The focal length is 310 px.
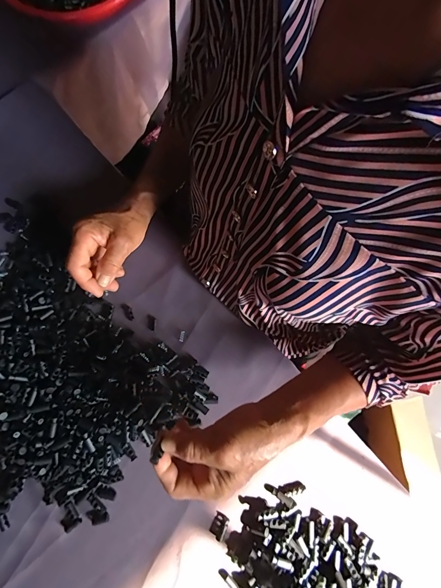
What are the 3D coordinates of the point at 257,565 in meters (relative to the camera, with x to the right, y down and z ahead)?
(0.040, 0.297, 0.338)

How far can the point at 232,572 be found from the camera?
347 mm

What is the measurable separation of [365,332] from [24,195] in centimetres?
47.9

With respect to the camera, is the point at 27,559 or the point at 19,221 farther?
the point at 19,221

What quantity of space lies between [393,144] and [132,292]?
332 mm

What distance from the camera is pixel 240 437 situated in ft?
0.863

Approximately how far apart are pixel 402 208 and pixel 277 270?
0.099 meters

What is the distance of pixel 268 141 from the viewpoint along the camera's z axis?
0.206 m

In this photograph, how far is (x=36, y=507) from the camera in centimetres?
35.6

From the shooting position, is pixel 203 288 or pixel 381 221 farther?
pixel 203 288

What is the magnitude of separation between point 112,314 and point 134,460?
7.02 inches

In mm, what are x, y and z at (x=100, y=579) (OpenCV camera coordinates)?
(-135, 320, 344)

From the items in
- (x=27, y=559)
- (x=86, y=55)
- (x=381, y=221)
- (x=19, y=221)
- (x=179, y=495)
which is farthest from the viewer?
(x=86, y=55)

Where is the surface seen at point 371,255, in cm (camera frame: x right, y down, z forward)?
(9.4, -2.4, 19.8)

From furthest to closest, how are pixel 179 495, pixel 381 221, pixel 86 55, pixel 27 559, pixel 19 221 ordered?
pixel 86 55 → pixel 19 221 → pixel 27 559 → pixel 179 495 → pixel 381 221

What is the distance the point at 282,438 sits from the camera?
0.897ft

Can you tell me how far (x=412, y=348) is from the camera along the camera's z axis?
284 millimetres

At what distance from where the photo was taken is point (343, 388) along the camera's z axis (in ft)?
1.016

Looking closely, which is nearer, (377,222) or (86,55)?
(377,222)

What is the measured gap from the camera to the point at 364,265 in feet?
0.677

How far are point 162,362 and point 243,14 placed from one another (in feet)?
1.106

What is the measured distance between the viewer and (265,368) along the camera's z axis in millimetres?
396

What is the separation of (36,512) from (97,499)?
72 millimetres
